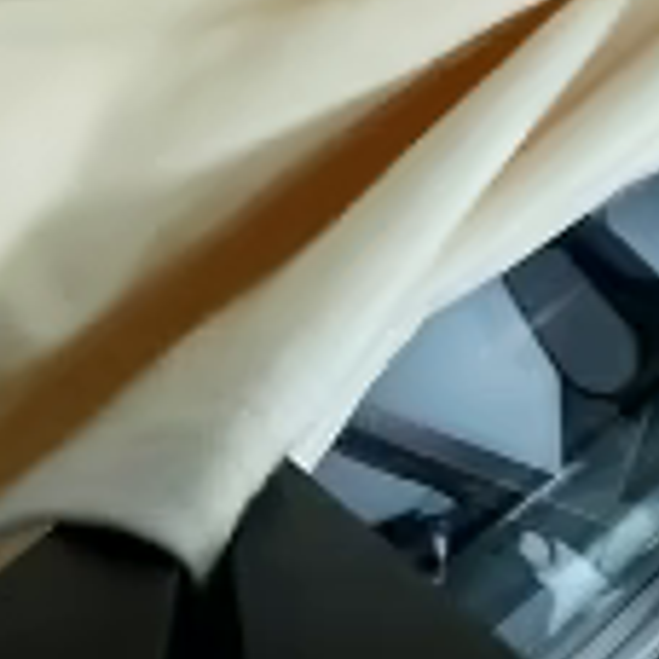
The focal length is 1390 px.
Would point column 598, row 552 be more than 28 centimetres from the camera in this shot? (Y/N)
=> Y
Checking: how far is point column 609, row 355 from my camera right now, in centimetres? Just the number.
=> 47.8
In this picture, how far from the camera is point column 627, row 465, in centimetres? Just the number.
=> 54.9
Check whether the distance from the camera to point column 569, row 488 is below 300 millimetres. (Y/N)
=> N
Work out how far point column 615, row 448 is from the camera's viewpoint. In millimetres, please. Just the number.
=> 530
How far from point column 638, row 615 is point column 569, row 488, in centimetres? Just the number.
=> 15.5
